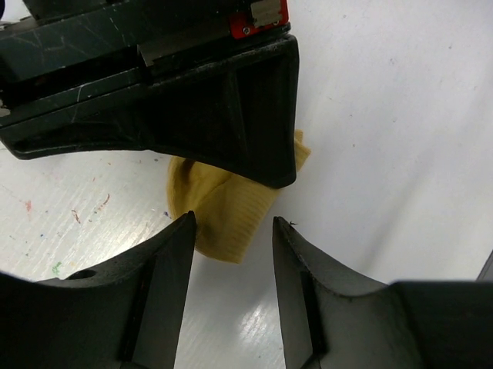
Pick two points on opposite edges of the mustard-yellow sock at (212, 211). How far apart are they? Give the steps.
Real size ≈ 5.2 cm
Endpoints: (167, 195), (256, 228)
Apparent size = √((256 − 167)² + (228 − 195)²) = 95 px
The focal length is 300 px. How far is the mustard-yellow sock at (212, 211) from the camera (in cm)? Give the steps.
Distance = focal length × real size / apparent size = 300 × 5.2 / 95 = 16.4 cm
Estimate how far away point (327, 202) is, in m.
0.183
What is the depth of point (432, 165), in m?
0.190
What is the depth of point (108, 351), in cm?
6.4
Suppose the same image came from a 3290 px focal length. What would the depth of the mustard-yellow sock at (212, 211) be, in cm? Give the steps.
Distance = focal length × real size / apparent size = 3290 × 5.2 / 95 = 180.1 cm
